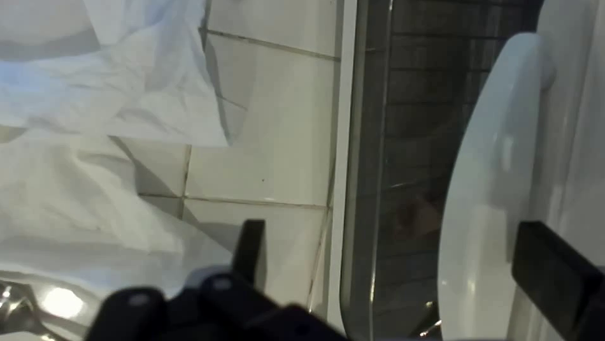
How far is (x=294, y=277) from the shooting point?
14.43 inches

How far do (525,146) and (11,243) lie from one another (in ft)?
0.921

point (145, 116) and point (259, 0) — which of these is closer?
point (145, 116)

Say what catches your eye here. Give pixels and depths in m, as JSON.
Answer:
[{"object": "handle", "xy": [486, 209], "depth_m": 0.152}]

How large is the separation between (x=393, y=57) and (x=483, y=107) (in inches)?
5.08

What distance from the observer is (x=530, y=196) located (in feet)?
0.515

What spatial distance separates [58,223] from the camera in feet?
0.947

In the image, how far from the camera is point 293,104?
336 mm

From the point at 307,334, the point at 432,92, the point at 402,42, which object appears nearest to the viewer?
the point at 307,334

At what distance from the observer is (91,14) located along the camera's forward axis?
26.4 centimetres

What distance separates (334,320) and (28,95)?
0.249 metres

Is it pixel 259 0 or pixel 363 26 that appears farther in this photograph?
pixel 259 0

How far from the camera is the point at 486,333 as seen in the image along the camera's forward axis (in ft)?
0.546

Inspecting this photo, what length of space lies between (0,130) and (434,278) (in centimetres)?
29.7

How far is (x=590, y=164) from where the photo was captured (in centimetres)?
15.3

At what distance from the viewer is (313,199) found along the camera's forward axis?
0.358m

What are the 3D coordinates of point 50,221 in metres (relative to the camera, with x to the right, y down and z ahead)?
(-0.155, 0.031, 0.287)

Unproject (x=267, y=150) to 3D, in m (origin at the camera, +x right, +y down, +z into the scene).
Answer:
(-0.025, -0.014, 0.336)
